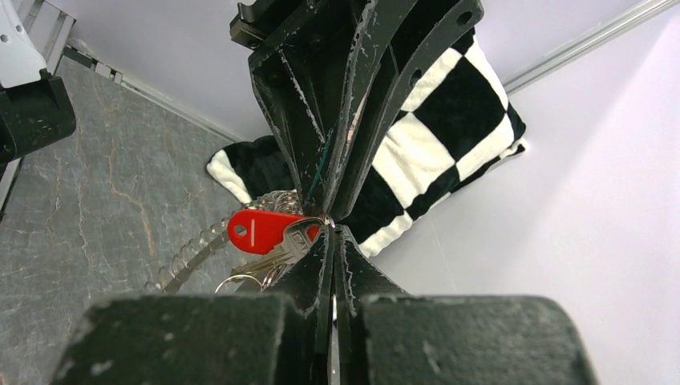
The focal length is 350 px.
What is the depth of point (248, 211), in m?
0.16
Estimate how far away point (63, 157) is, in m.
0.45
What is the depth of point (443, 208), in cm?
86.0
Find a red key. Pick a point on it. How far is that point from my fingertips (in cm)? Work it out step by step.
Where the fingertips would meet: at (334, 232), depth ≈ 15.0 cm
Red key: at (256, 226), depth ≈ 15.8 cm
Forward = object depth - fingertip depth = 15.8 - 15.0 = 0.8 cm
Right of the fingertips ≈ -3.6 cm
Down from the fingertips ≈ -0.2 cm
Total distance = √(forward² + right² + down²) = √(0.8² + (-3.6)² + (-0.2)²) = 3.7 cm
